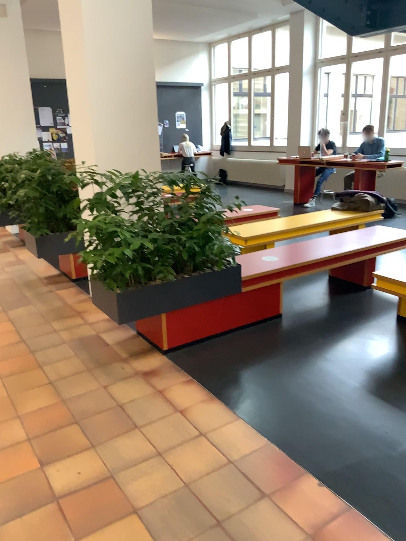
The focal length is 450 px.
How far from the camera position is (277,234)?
14.9 feet

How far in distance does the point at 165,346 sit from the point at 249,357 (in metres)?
0.60

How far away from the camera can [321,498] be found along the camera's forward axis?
74.7 inches

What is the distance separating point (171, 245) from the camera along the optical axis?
3.00 meters

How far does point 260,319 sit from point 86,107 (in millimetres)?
2193

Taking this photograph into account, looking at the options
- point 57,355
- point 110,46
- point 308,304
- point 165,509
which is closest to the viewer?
point 165,509

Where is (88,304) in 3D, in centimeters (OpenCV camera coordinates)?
(-100, 35, 397)

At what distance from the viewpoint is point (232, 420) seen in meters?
2.41

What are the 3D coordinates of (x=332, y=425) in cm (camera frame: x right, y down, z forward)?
(68, 84, 236)

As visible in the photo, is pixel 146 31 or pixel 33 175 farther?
pixel 33 175

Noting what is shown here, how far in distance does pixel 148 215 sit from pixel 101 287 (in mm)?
567

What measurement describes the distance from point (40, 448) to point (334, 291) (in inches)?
117

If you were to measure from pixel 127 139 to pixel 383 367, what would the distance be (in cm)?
256

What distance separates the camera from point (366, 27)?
322 centimetres

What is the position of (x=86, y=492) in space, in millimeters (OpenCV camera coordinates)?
(-498, 984, 1946)

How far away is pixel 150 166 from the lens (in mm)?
3883

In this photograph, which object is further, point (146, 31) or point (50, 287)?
point (50, 287)

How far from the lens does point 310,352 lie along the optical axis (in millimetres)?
3123

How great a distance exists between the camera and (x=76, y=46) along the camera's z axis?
11.4 ft

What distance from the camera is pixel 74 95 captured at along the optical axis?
363 centimetres

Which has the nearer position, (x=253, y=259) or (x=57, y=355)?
(x=57, y=355)

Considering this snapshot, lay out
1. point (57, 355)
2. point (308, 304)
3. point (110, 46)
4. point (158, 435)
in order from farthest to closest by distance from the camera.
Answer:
point (308, 304) → point (110, 46) → point (57, 355) → point (158, 435)

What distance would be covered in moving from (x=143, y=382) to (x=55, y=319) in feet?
4.34
